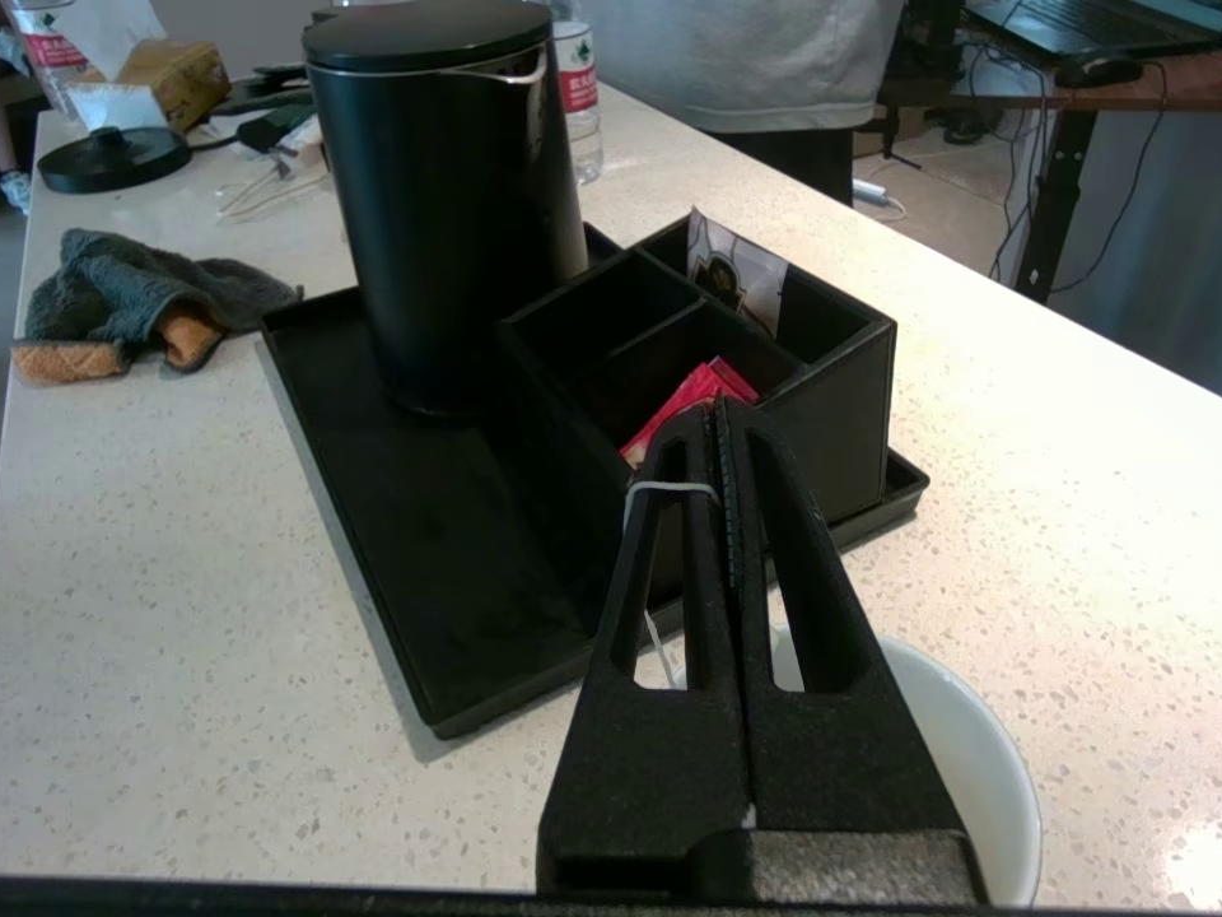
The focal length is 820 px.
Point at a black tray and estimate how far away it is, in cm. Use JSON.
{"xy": [483, 564], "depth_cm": 37.0}
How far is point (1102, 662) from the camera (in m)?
0.313
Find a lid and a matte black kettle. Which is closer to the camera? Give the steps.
Lid: at (115, 161), depth ≈ 79.3 cm
Matte black kettle: at (432, 68), depth ≈ 34.8 cm
Comparison: 34.8 < 79.3
Closer to the camera: matte black kettle
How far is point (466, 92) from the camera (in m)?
0.356
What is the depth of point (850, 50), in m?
0.868
